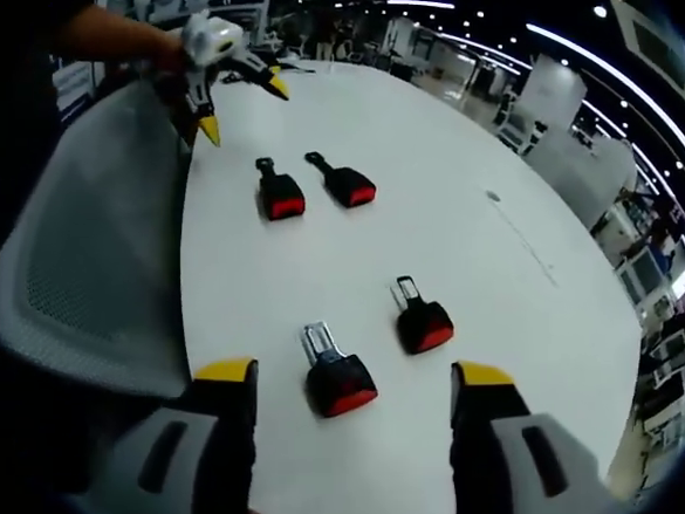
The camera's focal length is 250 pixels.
**Which object lies further away from the lens, the surface at (552, 217) or the surface at (168, 194)?**
the surface at (552, 217)

**Next, the distance between the surface at (425, 356) and the surface at (220, 351). In inches, please. No need to be exact.**
8 in

**The surface at (220, 351) and the surface at (442, 286): how much farther off is the second one (inches)? No need to be exact.**
4 in

**Guess how far the surface at (492, 137) is from the lens. In inches, please. No need to be exact.**
35 in

**Next, the distance between the surface at (492, 137) and the surface at (205, 93). In inches, please. No need to be exact.**
45 in

**Depth estimate for the surface at (425, 356), please. In inches, please. No need to be exact.**
9 in

